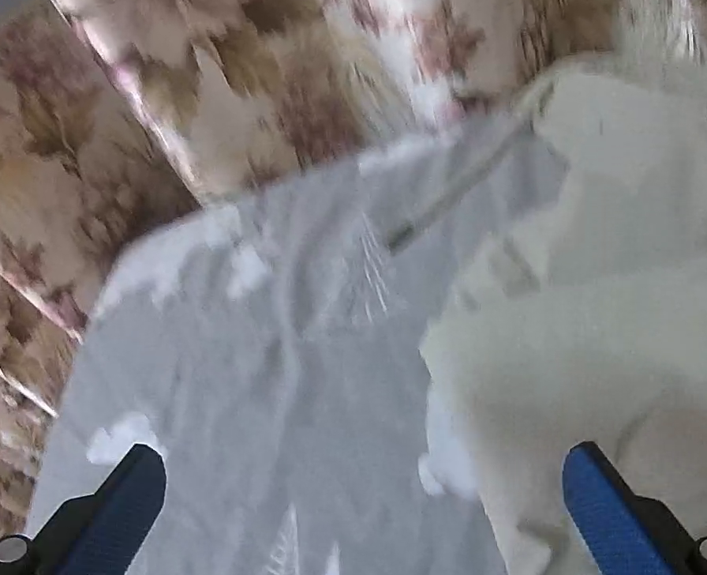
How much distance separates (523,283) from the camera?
18.2 cm

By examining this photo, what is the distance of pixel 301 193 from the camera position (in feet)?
1.182

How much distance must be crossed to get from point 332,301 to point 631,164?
17.1 centimetres

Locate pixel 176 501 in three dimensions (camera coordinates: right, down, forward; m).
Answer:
(-0.093, 0.111, 0.225)

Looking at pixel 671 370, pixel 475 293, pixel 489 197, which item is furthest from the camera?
pixel 489 197

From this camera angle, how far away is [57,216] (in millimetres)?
392

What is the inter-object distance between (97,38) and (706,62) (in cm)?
43.1

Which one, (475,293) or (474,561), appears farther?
(475,293)

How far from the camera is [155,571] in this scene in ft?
0.660

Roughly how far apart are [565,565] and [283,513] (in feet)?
0.407

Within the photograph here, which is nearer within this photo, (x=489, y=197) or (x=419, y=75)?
(x=489, y=197)

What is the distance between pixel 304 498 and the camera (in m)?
0.201

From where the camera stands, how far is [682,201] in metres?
0.167

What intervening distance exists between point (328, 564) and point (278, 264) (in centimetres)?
19.1

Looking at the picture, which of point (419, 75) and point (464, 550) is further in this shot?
point (419, 75)

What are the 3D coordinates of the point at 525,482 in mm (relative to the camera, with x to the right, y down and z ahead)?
(57, 64, 145)

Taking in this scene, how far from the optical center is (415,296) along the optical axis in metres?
0.250

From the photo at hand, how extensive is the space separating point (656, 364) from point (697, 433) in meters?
0.029

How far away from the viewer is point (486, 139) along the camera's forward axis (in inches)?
12.17

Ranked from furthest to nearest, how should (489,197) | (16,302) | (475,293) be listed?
1. (16,302)
2. (489,197)
3. (475,293)

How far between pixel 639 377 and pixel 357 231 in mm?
196

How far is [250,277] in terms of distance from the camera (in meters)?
0.317

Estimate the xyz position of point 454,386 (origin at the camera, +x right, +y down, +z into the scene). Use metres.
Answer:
(0.038, 0.037, 0.176)
